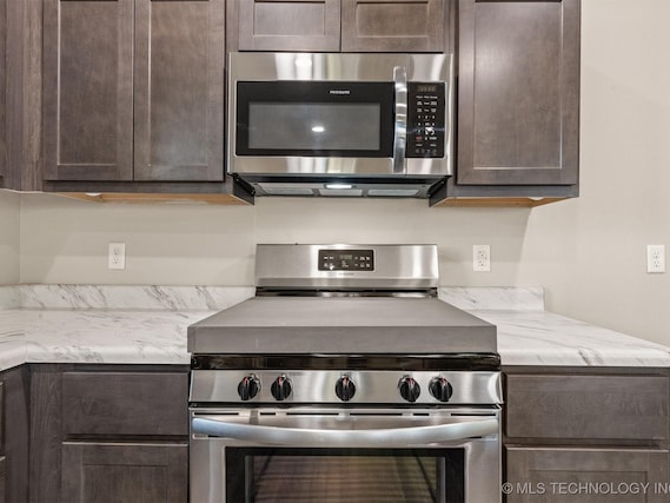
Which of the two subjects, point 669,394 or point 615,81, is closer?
point 669,394

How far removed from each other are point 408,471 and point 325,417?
0.86ft

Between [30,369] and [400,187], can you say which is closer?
[30,369]

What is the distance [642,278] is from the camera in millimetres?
1867

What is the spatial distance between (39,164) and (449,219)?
155 centimetres

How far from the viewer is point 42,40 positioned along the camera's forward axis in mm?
1557

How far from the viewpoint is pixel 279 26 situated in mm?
1546

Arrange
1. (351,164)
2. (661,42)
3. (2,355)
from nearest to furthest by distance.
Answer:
1. (2,355)
2. (351,164)
3. (661,42)

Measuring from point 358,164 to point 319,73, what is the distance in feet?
1.09

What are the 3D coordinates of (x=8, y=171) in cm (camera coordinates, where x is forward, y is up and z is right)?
(152, 27, -109)

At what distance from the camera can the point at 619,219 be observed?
1.87m

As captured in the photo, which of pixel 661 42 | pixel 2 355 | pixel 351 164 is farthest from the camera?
pixel 661 42

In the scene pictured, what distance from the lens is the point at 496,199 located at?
1.80 meters

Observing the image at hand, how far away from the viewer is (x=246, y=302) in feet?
5.59

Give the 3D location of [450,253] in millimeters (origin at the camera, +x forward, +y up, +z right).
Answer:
(1904, -10, 489)

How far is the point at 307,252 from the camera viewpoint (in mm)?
1826

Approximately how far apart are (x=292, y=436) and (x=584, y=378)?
770 millimetres

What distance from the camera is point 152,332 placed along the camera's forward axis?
1.38 m

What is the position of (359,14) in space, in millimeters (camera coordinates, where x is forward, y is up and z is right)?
(1539, 808, 85)

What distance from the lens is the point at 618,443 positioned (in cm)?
117

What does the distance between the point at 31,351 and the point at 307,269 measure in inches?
37.4

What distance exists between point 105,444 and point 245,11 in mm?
1404

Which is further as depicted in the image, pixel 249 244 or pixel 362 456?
pixel 249 244
